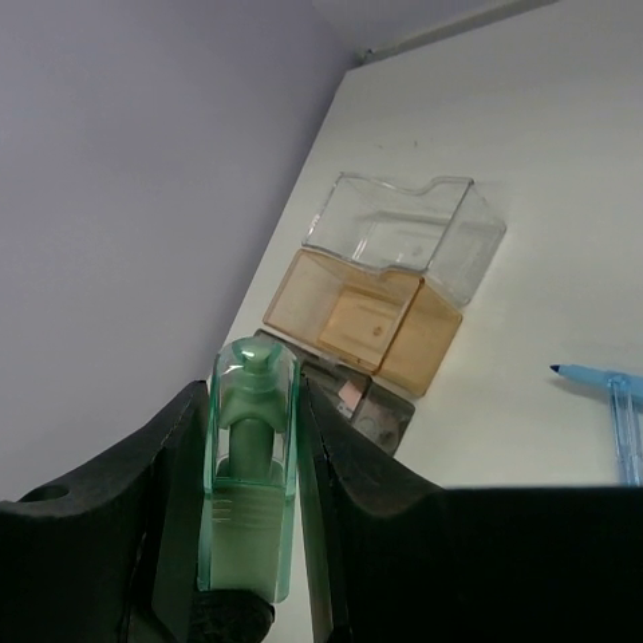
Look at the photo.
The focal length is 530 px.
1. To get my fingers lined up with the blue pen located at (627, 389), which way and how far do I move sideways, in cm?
My estimate is 20.3 cm to the right.
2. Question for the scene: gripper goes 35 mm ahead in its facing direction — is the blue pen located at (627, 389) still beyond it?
yes
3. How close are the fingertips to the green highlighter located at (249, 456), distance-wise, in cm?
Roughly 1.8 cm.
